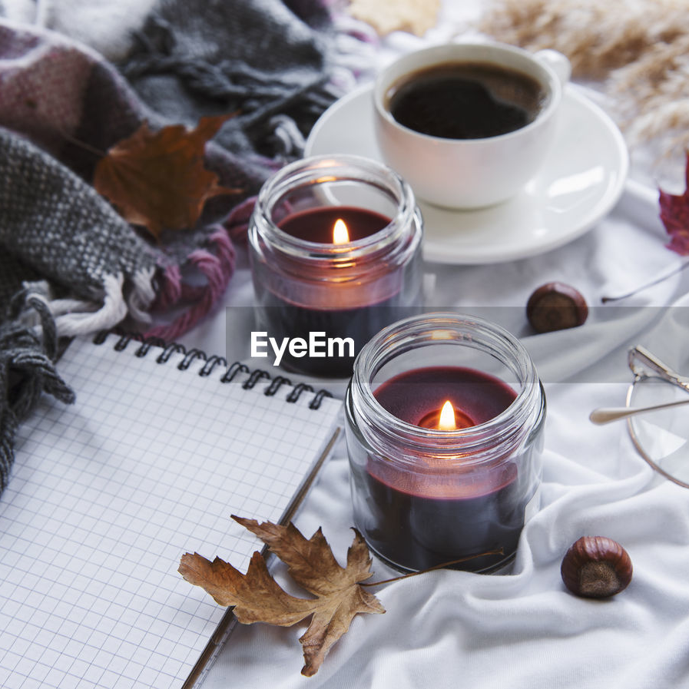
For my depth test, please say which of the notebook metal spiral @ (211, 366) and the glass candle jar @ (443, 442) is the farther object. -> Between the notebook metal spiral @ (211, 366) and the glass candle jar @ (443, 442), the object deeper in the scene is the notebook metal spiral.
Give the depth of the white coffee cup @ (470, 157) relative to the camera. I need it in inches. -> From where the picture was taken, the white coffee cup @ (470, 157) is about 19.7 in away.
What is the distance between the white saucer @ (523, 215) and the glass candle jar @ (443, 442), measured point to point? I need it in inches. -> The white saucer @ (523, 215) and the glass candle jar @ (443, 442) sit about 6.7 in from each other.
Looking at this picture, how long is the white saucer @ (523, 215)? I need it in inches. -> The object referred to as the white saucer @ (523, 215) is roughly 5.4 in long.
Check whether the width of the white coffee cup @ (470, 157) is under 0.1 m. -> Yes
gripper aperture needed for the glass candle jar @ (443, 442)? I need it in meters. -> The glass candle jar @ (443, 442) is roughly 0.066 m across.
